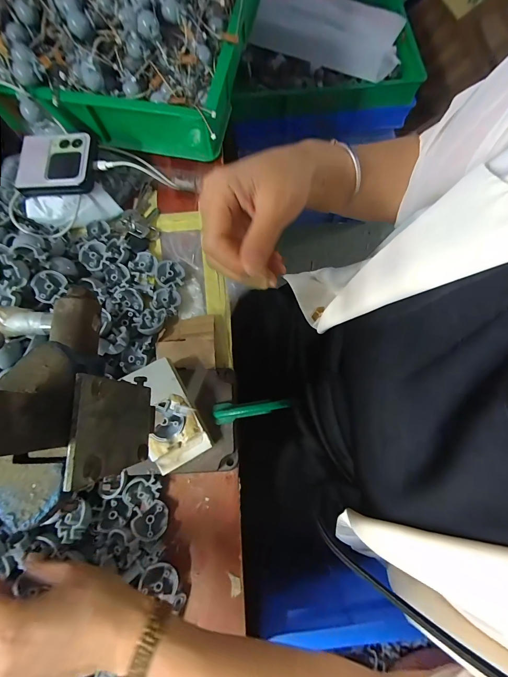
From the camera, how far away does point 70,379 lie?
0.142 metres

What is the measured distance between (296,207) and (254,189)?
31 millimetres

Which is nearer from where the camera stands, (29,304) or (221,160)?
(29,304)

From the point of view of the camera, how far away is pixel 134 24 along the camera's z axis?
0.401 meters

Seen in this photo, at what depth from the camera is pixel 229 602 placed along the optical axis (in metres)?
0.317

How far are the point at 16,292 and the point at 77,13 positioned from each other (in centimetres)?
38.2

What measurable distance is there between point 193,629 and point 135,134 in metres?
0.587

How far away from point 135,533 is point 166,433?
112 millimetres

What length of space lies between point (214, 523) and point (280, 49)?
1256 millimetres

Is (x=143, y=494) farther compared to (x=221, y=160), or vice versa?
(x=221, y=160)

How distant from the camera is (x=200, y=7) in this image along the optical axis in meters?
0.434

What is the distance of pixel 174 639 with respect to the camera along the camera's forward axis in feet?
0.741

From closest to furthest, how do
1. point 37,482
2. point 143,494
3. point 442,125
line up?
point 37,482
point 442,125
point 143,494

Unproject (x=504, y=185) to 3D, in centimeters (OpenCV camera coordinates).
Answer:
(13.7, -8.4, 16.6)

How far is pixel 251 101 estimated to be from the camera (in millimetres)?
908

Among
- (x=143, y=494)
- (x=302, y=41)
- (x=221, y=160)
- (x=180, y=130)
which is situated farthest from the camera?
(x=302, y=41)

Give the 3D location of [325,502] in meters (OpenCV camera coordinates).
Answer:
(0.093, 0.214, 0.396)

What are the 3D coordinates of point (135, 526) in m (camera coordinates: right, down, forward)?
(-0.124, 0.197, 0.317)

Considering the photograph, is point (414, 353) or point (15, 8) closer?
point (414, 353)

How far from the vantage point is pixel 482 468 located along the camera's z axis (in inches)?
6.69

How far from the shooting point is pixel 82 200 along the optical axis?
0.408 meters

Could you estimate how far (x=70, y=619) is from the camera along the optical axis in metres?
0.222

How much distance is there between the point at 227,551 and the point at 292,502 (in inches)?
4.46
